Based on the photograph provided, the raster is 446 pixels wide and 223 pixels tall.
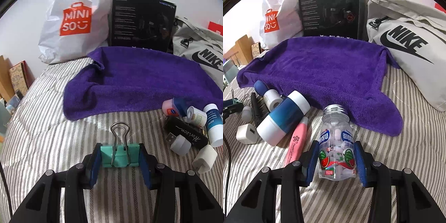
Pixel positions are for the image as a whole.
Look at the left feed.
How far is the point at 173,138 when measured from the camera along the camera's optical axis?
115 mm

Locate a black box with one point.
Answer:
(142, 24)

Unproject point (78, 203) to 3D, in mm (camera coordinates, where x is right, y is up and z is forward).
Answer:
(-19, -49, 39)

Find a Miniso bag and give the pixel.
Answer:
(73, 29)

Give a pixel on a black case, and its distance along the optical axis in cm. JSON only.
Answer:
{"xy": [186, 133], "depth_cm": 11.3}

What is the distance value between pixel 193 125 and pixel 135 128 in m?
0.096

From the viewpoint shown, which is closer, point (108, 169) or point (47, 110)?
point (108, 169)

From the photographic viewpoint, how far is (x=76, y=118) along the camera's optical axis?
0.148 m

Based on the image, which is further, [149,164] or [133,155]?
[133,155]

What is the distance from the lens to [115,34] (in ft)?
0.916

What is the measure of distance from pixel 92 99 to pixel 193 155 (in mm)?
164

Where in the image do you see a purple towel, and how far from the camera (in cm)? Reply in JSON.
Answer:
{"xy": [138, 82], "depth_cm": 19.7}

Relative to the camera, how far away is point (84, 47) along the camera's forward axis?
26.3cm

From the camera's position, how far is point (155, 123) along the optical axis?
0.469 ft

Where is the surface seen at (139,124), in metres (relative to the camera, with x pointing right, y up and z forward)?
(0.039, -0.018, 0.143)

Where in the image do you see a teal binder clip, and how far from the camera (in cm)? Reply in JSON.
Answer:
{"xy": [119, 156], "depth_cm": 10.2}

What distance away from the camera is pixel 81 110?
0.470ft

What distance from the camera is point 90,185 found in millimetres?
60

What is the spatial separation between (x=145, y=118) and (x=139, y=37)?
29.4 centimetres

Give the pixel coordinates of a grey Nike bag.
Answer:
[212,61]

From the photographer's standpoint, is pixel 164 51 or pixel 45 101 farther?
pixel 164 51

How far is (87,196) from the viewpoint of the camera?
84 mm

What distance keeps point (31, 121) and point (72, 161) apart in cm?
11.5
